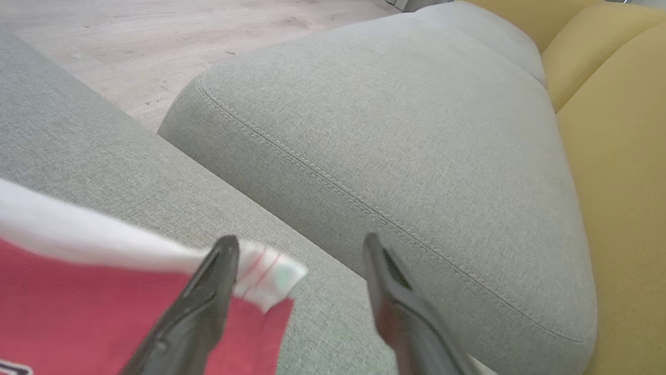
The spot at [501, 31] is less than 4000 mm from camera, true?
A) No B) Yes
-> B
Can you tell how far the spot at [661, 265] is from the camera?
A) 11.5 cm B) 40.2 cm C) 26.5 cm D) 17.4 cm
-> B
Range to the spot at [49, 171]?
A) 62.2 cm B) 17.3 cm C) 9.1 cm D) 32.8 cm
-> B
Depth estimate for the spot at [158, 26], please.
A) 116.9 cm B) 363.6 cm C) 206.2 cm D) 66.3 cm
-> A
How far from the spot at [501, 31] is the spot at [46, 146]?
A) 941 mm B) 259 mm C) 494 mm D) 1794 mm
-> D
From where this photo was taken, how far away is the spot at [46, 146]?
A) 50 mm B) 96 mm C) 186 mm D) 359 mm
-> C
